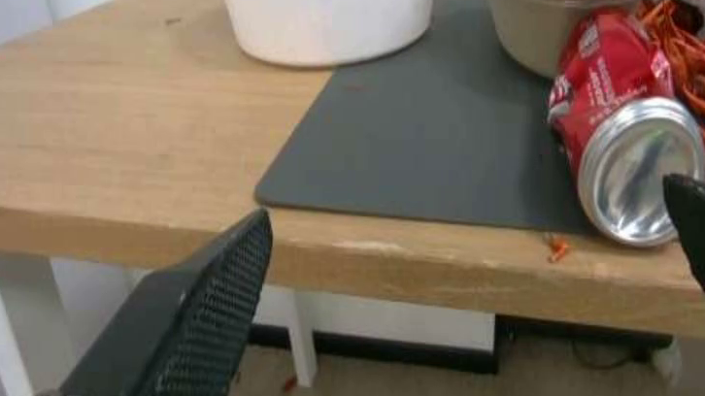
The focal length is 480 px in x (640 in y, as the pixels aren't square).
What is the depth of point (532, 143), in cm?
29.5
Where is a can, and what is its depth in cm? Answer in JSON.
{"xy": [627, 134], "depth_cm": 19.7}
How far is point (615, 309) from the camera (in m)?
0.21
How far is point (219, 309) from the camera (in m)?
0.09
